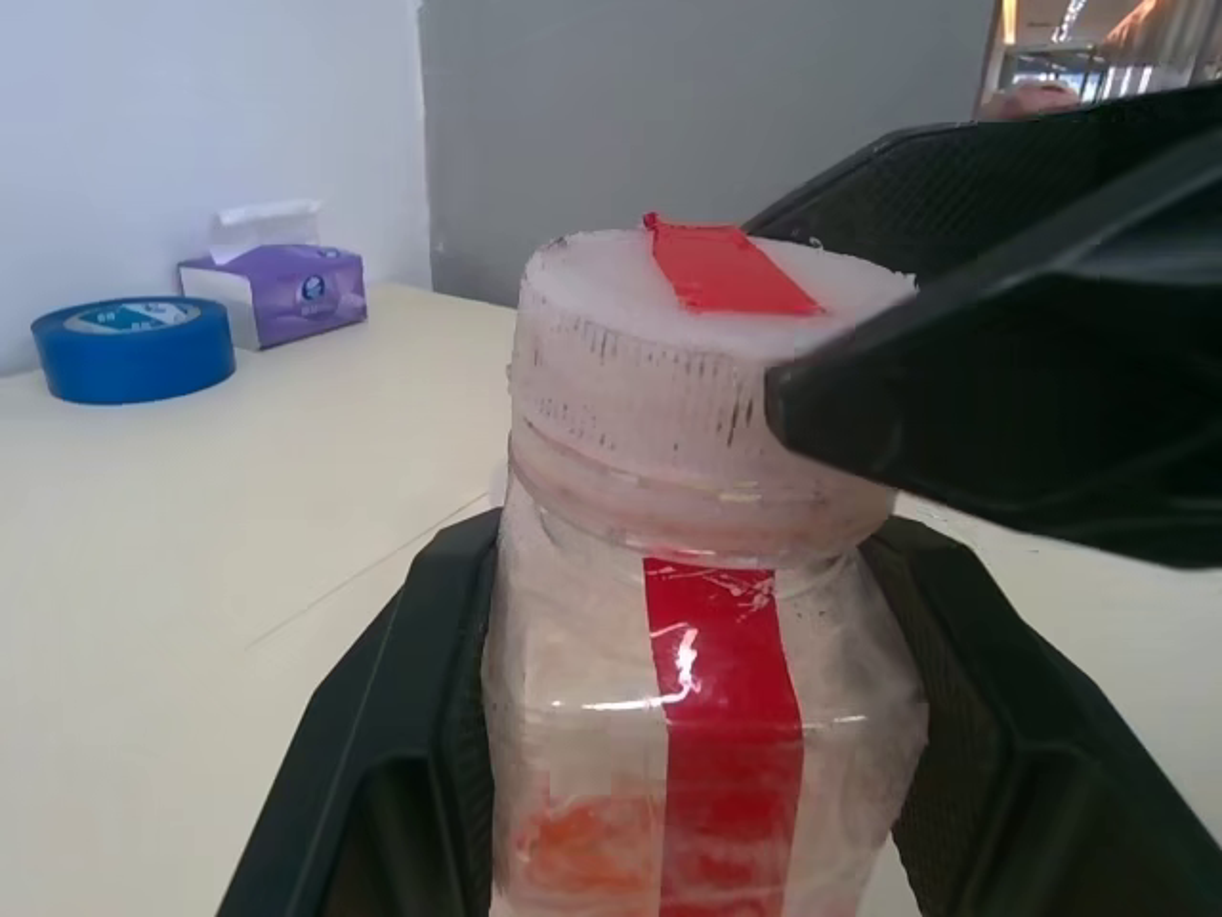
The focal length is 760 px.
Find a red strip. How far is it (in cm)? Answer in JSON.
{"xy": [715, 629], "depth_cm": 6.5}
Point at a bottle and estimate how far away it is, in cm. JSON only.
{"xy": [707, 705], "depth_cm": 6.0}
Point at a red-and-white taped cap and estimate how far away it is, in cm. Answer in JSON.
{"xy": [642, 440], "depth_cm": 6.0}
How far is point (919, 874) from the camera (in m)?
0.067
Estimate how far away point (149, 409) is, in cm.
48.7
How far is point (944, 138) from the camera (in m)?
0.084
